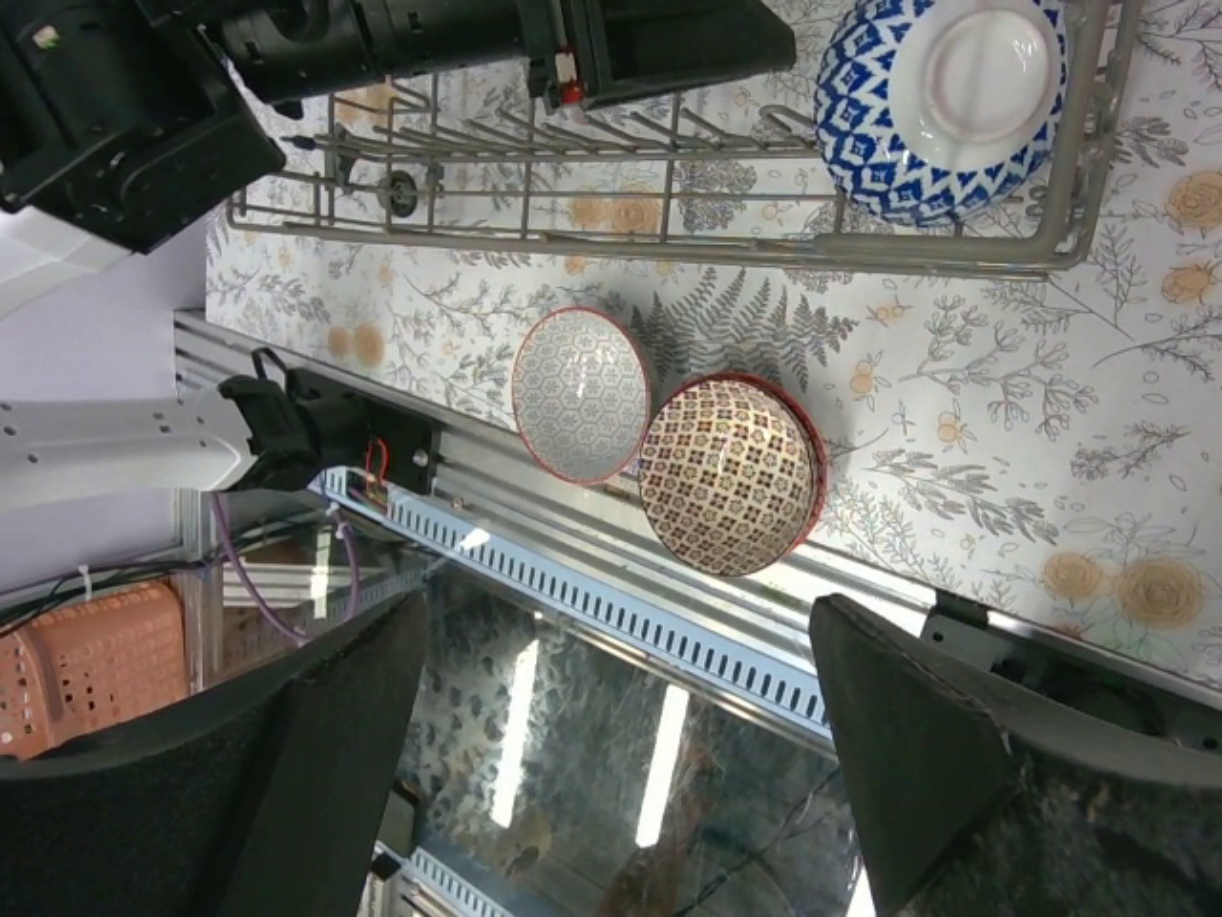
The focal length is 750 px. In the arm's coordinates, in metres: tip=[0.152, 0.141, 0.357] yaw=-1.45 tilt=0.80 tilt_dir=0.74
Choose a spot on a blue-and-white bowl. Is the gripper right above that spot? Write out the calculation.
Blue-and-white bowl: at (940, 94)
Where the gripper would land: (924, 370)
Offset right in the picture ~ 0.016 m
Offset up in the picture ~ 0.129 m
Picture right, in the arm's axes = (cos(yaw), sin(yaw)) = (cos(-1.45), sin(-1.45)) = (0.121, -0.993)
Picture up, in the arm's axes = (-sin(yaw), cos(yaw)) = (0.993, 0.121)
Move = offset right * picture right + offset up * picture up = 0.016 * (0.121, -0.993) + 0.129 * (0.993, 0.121) = (0.130, 0.000) m
New position = tip + move = (0.152, 0.141) + (0.130, 0.000) = (0.282, 0.141) m
Length of the move = sqrt(0.130**2 + 0.000**2) = 0.130 m
Lined up (within 0.02 m)? 0.130 >= 0.02, so no
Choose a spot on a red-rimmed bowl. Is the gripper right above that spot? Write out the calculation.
Red-rimmed bowl: at (732, 478)
Where the gripper would land: (924, 370)
Offset right in the picture ~ -0.088 m
Offset up in the picture ~ -0.060 m
Picture right, in the arm's axes = (cos(yaw), sin(yaw)) = (cos(-1.45), sin(-1.45)) = (0.121, -0.993)
Picture up, in the arm's axes = (-sin(yaw), cos(yaw)) = (0.993, 0.121)
Move = offset right * picture right + offset up * picture up = -0.088 * (0.121, -0.993) + (-0.060) * (0.993, 0.121) = (-0.070, 0.080) m
New position = tip + move = (0.152, 0.141) + (-0.070, 0.080) = (0.082, 0.221) m
Length of the move = sqrt((-0.070)**2 + 0.080**2) = 0.106 m
Lined up (within 0.02 m)? 0.106 >= 0.02, so no
